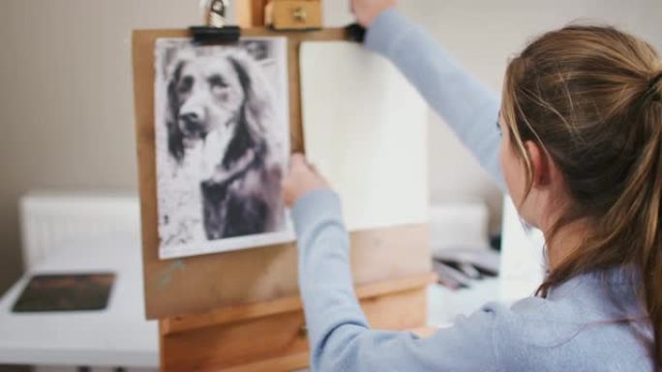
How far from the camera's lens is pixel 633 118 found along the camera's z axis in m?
0.54

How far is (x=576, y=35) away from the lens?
591mm

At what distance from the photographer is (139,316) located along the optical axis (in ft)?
3.81

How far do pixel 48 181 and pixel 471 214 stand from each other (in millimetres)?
1076

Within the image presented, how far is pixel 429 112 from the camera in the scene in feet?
5.45

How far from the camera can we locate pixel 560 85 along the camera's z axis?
572 millimetres

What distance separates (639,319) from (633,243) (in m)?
0.06

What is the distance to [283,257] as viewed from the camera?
91 centimetres

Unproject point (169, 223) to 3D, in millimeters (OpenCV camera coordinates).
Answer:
(-207, 48, 831)

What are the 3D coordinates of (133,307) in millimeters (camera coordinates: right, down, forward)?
(-366, 226, 1199)

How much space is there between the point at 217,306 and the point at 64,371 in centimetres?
48

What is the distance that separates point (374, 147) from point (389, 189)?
72mm

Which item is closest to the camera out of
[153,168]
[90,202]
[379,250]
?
[153,168]

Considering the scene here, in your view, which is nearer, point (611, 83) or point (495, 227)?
point (611, 83)

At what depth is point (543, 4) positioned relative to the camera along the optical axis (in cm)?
159

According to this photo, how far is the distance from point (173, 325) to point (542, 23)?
1.21 metres

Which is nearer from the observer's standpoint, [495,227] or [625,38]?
[625,38]

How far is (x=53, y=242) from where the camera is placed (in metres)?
1.62

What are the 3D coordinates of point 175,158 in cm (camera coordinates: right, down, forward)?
(-20, -3, 82)

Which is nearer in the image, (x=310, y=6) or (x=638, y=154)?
(x=638, y=154)

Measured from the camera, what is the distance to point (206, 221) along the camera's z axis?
0.86 m

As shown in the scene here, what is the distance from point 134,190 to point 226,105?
2.96 feet

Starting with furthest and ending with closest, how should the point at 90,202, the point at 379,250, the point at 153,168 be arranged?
the point at 90,202, the point at 379,250, the point at 153,168
